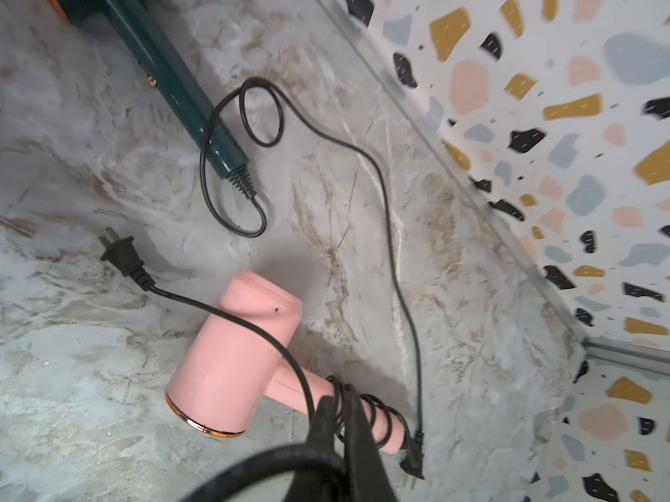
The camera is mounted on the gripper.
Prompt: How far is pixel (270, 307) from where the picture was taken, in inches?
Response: 9.2

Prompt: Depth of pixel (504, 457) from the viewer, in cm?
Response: 41.2

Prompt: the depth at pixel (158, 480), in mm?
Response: 262

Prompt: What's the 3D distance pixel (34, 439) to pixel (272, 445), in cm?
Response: 19.6

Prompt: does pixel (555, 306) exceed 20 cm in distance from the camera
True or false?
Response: True

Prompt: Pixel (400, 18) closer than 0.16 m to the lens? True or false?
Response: False

